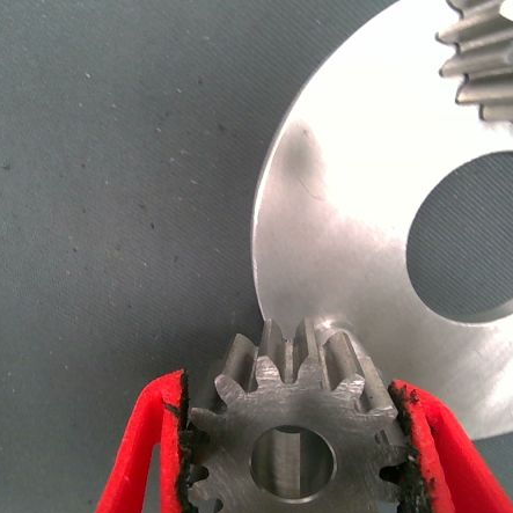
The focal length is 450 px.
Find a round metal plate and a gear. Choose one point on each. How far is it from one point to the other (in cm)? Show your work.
Round metal plate: at (375, 130), depth ≈ 11.7 cm
Gear: at (302, 429), depth ≈ 8.1 cm
Offset in the image plane ≈ 7.0 cm
Depth offset = 11.7 - 8.1 = 3.6 cm
Distance = sqrt(offset in the image plane^2 + depth offset^2) = sqrt(7.0^2 + 3.6^2) = 7.9 cm
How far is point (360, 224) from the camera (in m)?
0.126
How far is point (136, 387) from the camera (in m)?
0.146
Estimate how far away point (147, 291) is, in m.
0.135
